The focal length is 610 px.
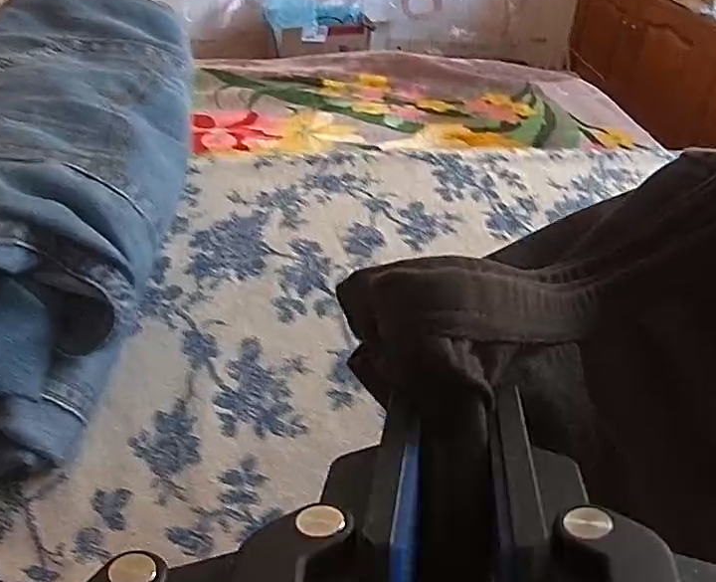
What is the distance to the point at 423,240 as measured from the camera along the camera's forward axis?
360 mm

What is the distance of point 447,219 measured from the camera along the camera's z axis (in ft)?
1.247

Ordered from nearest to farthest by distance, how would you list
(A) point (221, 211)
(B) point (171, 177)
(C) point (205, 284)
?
(B) point (171, 177) → (C) point (205, 284) → (A) point (221, 211)

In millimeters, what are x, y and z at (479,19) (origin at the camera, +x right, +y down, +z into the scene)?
(425, -994, 2071)

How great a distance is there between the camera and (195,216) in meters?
0.365

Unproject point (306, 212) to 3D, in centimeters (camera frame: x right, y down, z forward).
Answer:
(-3.2, -4.8, 37.5)

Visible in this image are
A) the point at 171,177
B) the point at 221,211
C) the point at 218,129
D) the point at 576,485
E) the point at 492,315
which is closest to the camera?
the point at 576,485

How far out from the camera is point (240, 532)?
20.9 centimetres

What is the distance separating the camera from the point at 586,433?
13.6 centimetres

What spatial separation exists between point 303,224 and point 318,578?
11.96 inches

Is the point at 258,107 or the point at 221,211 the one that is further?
the point at 258,107

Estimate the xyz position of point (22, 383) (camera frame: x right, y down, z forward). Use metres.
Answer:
(-0.113, 0.032, 0.183)

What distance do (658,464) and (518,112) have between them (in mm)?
1247

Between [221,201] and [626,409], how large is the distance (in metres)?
0.296

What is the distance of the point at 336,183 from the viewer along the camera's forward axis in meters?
0.405

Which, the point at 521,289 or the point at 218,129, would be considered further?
the point at 218,129

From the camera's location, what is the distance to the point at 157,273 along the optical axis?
12.56 inches

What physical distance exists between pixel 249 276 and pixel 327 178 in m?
0.114

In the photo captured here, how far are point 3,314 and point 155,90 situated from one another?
158 mm

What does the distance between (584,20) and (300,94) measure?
1423 millimetres

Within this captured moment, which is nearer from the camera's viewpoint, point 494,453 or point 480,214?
point 494,453

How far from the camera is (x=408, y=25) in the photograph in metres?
2.044

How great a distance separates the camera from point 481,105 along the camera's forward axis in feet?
4.212
